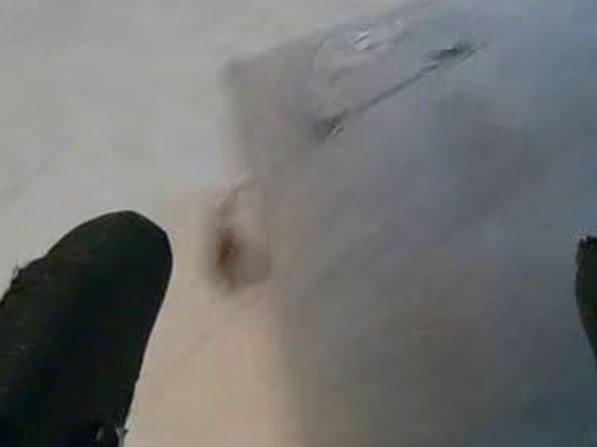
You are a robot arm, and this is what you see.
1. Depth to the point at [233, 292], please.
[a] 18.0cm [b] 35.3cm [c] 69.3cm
b
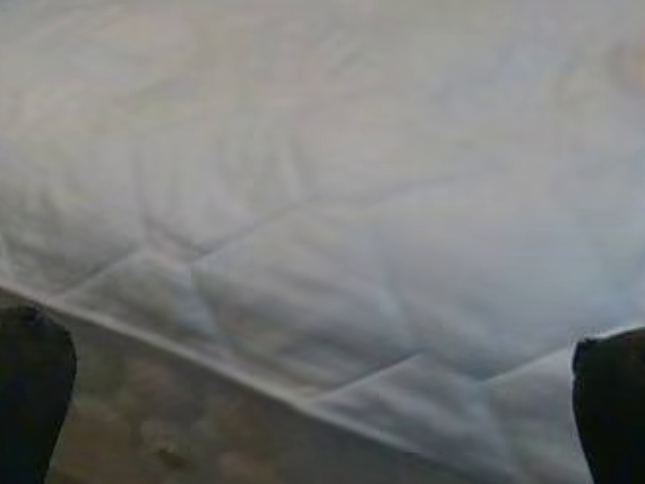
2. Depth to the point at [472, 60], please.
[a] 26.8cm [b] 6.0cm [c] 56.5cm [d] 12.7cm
c
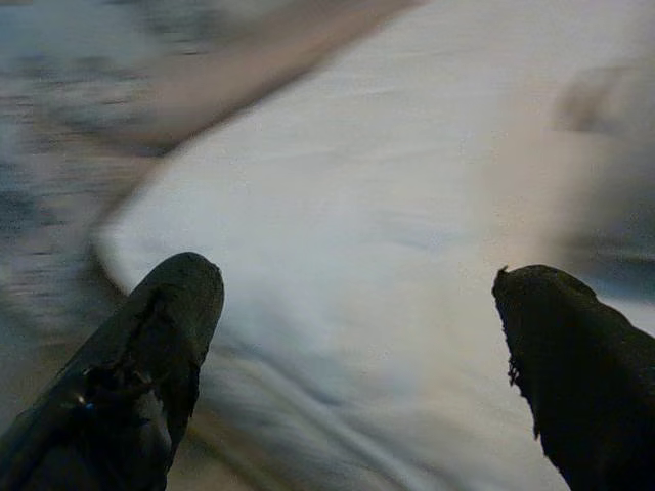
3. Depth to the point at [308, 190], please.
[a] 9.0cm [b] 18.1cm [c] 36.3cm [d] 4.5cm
c
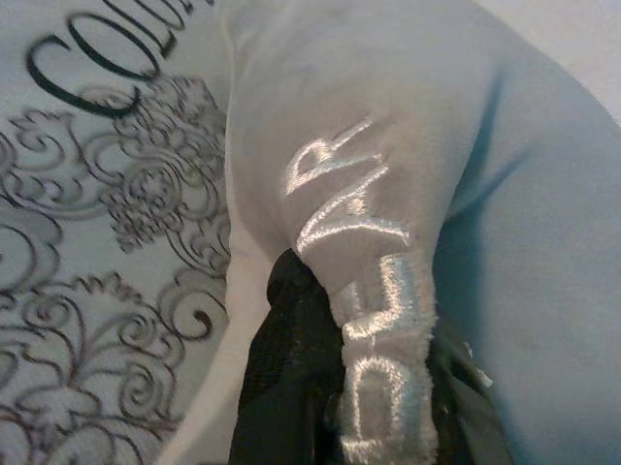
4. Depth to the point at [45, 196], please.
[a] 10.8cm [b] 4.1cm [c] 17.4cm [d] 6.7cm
c
